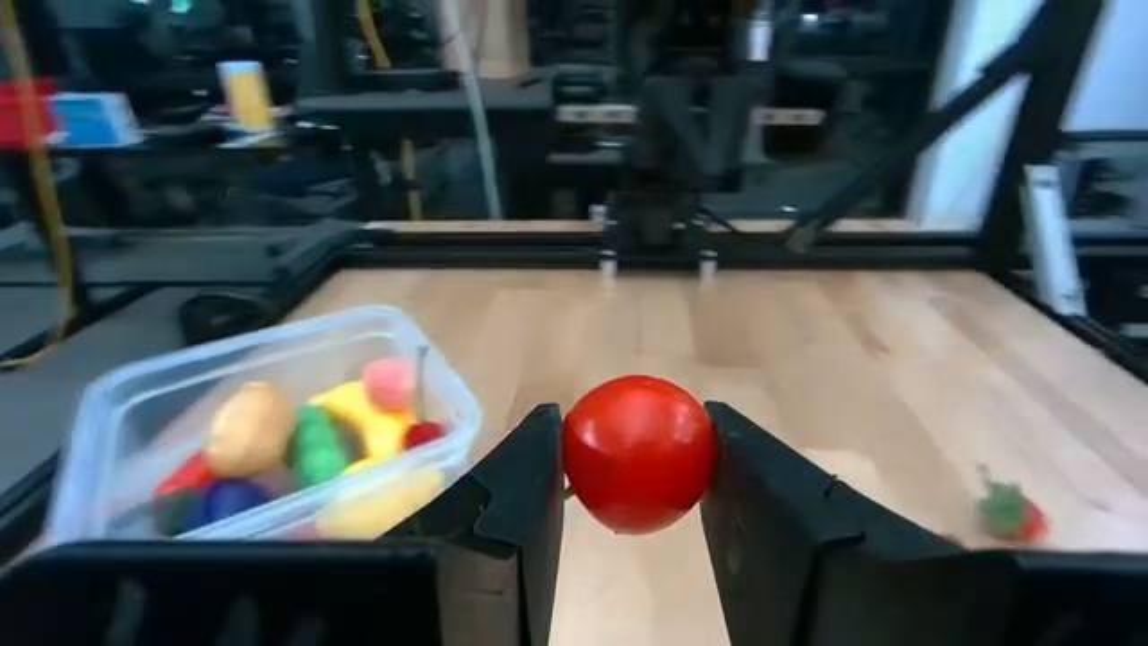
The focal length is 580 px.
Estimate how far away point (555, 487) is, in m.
0.08
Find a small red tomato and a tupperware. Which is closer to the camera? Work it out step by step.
Small red tomato: at (639, 442), depth ≈ 8.2 cm
Tupperware: at (149, 404), depth ≈ 32.4 cm
Compare the depths: 8.2 < 32.4
Closer: small red tomato
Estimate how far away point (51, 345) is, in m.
2.19
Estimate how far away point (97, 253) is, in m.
3.05
